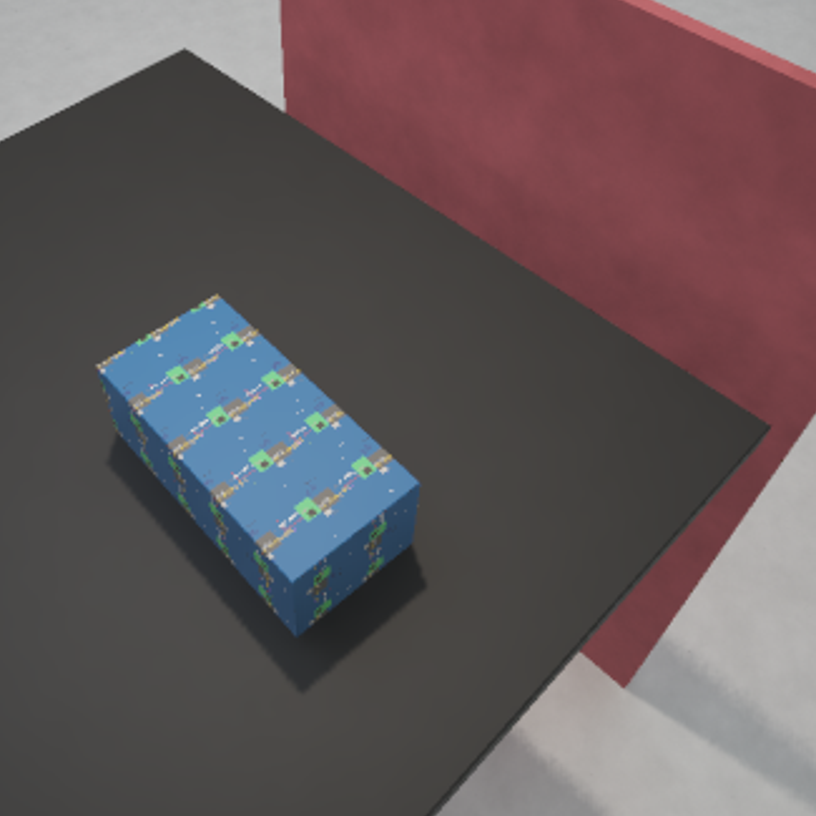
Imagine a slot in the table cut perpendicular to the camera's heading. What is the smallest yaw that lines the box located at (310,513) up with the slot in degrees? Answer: 46
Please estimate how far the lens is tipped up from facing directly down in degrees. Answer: 36
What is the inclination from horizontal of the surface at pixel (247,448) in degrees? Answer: 0
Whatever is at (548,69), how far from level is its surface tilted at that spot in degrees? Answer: 90
